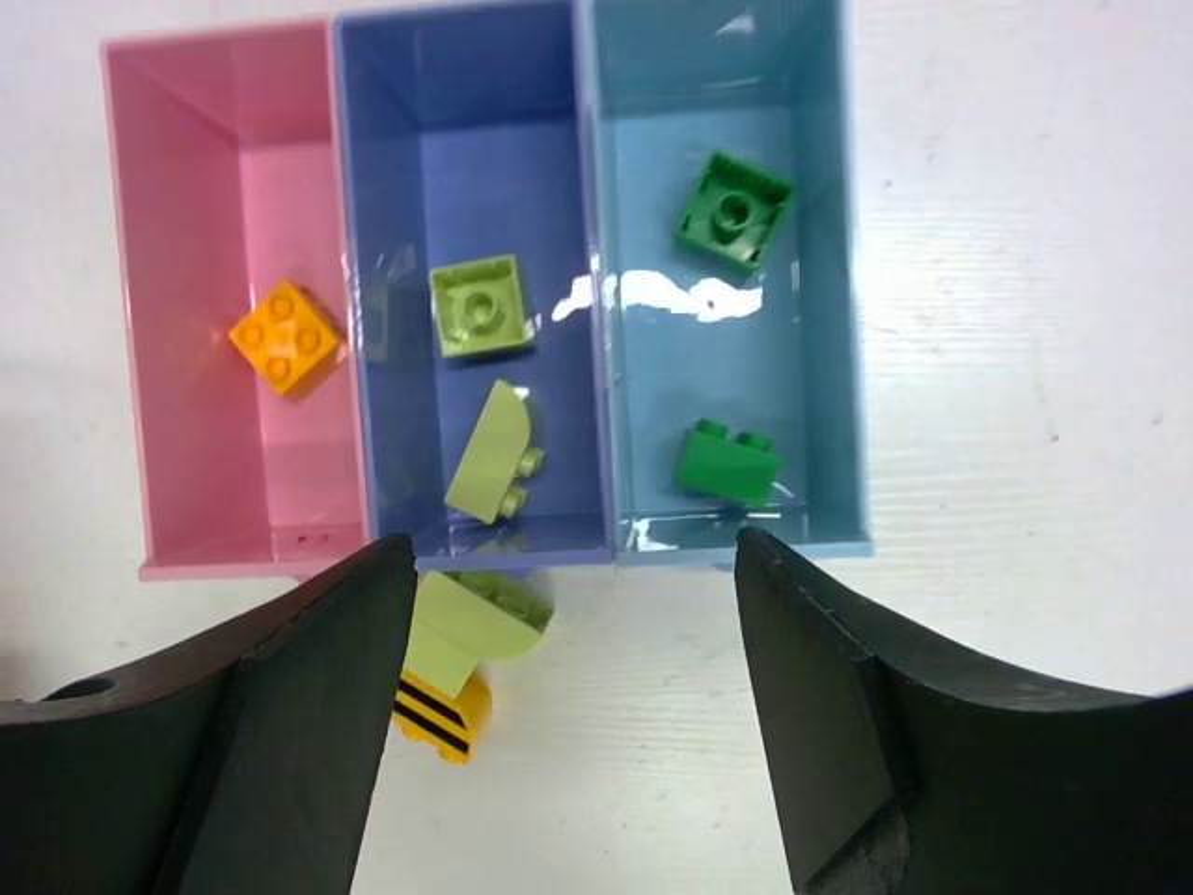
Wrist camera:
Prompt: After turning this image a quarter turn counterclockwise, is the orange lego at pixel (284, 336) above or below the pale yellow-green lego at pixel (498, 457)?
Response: Below.

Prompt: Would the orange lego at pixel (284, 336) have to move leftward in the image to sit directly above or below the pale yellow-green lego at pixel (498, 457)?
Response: No.

